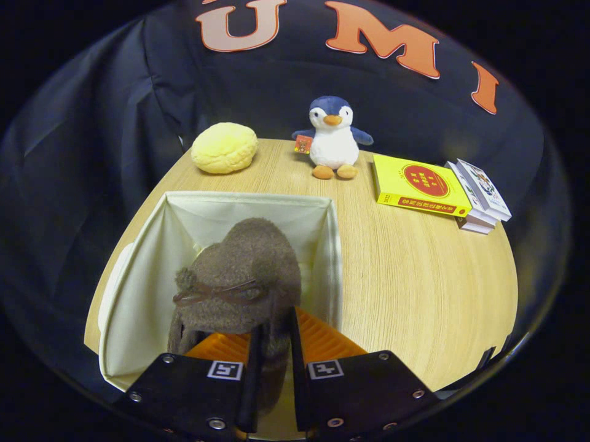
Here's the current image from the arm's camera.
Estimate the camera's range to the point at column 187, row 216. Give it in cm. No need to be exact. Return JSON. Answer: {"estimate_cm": 24}
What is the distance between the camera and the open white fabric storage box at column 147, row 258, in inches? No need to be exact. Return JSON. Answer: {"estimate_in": 7}
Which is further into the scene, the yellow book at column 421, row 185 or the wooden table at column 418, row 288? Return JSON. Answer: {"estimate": "yellow book"}
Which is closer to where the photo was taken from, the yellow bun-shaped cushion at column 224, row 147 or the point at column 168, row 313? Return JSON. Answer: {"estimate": "point at column 168, row 313"}
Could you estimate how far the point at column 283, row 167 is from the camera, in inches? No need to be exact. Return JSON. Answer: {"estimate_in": 20}
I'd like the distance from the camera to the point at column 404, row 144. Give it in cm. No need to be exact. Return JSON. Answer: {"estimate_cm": 59}
